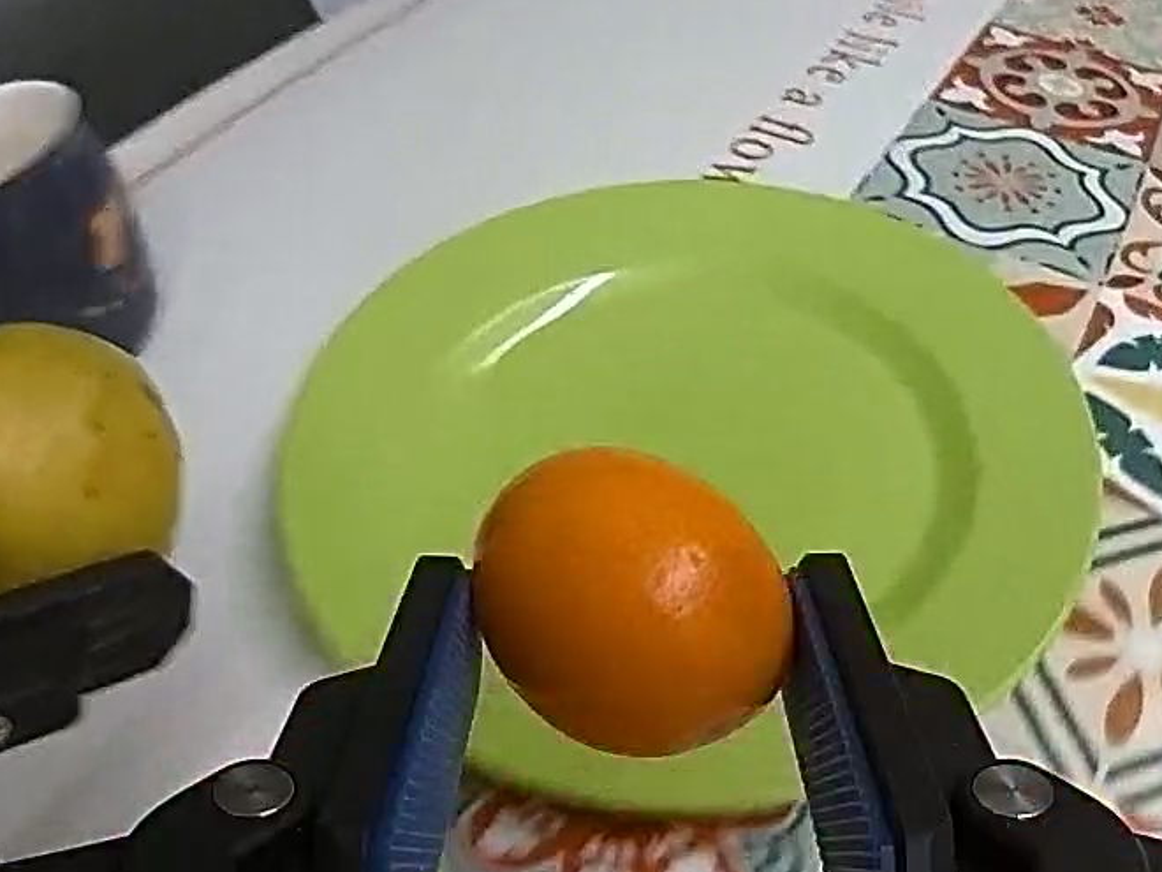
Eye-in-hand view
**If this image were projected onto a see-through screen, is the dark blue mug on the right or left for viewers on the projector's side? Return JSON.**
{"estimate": "left"}

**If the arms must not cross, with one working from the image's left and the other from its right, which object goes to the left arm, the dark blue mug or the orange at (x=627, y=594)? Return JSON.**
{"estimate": "the dark blue mug"}

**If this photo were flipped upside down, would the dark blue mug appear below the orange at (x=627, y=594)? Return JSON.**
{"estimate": "yes"}

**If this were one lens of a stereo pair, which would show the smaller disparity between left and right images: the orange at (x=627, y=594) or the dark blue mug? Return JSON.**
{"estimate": "the dark blue mug"}

